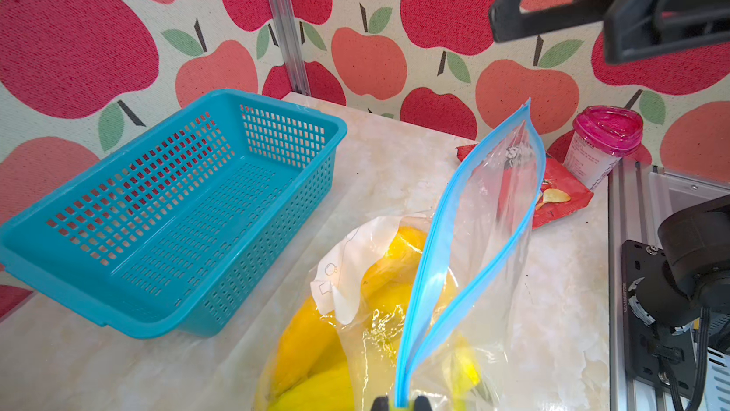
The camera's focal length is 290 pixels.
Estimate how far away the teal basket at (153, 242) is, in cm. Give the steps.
Actual size ≈ 27.1 cm
Opposite edges: (134, 139), (241, 303)
Size in pixels = √((241 - 134)² + (303 - 139)²) = 196 px
Distance from the camera = focal length · actual size / size in pixels = 290 · 27.1 / 196 = 40.1 cm
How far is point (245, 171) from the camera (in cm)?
53.1
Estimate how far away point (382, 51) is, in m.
0.624
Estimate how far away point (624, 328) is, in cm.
36.7
